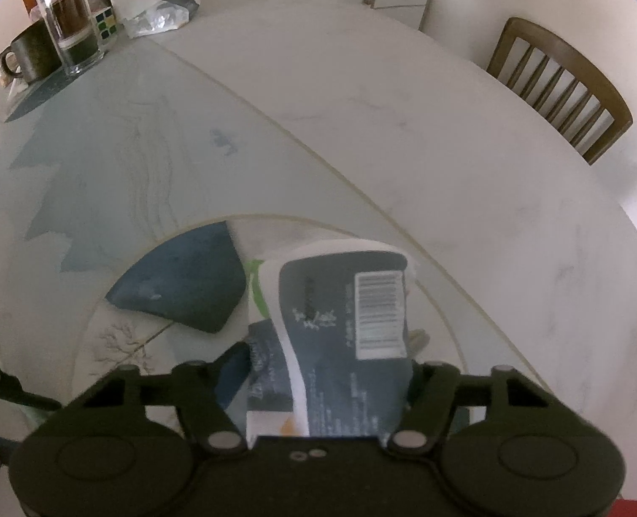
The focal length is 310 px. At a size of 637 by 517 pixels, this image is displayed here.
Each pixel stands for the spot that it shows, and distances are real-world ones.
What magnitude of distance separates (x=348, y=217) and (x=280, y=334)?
0.119 m

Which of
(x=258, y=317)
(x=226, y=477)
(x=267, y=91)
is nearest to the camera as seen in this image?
(x=226, y=477)

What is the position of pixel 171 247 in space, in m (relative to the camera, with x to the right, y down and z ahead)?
(-0.089, -0.007, 0.177)

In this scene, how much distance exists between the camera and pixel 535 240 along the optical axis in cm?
21.5

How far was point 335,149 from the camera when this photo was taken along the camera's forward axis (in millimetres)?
224

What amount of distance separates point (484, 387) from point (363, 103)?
24.9 cm

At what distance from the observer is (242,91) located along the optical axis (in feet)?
0.793

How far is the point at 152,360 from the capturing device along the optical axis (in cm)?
14.9

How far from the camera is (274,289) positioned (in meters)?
0.105

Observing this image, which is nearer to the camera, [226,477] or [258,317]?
[226,477]

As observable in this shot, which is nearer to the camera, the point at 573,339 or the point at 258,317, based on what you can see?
the point at 258,317

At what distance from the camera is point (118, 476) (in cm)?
3.7

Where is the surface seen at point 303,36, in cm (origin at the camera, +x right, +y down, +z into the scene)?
(-1.6, -25.8, 29.9)

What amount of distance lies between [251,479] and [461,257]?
195 mm

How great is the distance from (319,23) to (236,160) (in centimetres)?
26.4

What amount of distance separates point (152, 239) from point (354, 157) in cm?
15.1

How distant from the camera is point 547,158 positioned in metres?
0.259

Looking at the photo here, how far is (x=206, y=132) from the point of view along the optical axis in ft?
0.704

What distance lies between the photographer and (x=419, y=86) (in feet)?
0.906

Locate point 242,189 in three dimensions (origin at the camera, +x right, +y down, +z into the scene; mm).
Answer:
(-49, -45, 198)

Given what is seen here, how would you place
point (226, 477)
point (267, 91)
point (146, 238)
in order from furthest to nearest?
point (267, 91)
point (146, 238)
point (226, 477)

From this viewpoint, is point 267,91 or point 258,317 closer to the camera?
point 258,317

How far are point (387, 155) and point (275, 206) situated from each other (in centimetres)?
9.8
